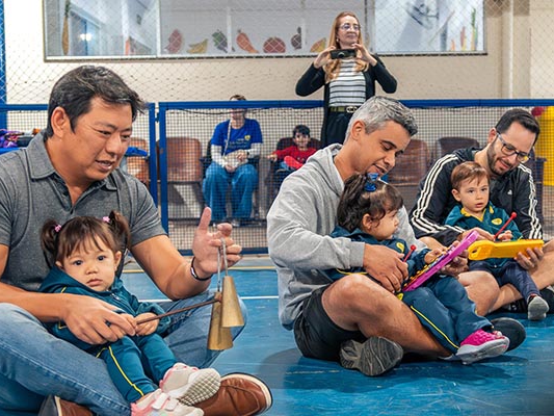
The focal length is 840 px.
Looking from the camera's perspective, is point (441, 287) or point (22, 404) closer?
point (22, 404)

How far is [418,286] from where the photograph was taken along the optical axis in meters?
3.42

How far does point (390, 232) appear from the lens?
346cm

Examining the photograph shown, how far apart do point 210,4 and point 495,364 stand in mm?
8347

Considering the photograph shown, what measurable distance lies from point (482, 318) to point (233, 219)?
3.87 meters

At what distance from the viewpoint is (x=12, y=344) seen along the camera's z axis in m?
2.37

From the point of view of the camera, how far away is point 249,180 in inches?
272

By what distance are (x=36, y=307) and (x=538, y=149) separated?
588 cm

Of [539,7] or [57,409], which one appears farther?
[539,7]

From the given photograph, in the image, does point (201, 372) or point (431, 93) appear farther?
point (431, 93)

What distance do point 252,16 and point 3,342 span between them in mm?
9040

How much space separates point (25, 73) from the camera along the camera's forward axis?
1083 cm

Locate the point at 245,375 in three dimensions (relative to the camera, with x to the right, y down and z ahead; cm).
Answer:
(-10, 53, 263)

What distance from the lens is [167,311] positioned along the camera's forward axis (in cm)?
291

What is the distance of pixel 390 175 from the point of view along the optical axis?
7.14 metres

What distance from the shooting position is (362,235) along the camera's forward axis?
3447 mm

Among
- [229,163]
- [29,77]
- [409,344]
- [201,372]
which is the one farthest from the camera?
[29,77]

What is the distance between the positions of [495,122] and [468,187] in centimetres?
299

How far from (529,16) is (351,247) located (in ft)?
30.2

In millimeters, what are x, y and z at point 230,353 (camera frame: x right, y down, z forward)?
(-211, 655, 3773)

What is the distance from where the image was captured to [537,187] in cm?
713

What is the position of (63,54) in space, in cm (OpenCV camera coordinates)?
(-281, -202, 1102)

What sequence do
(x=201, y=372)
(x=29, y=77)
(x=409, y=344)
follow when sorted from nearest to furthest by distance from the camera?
(x=201, y=372)
(x=409, y=344)
(x=29, y=77)
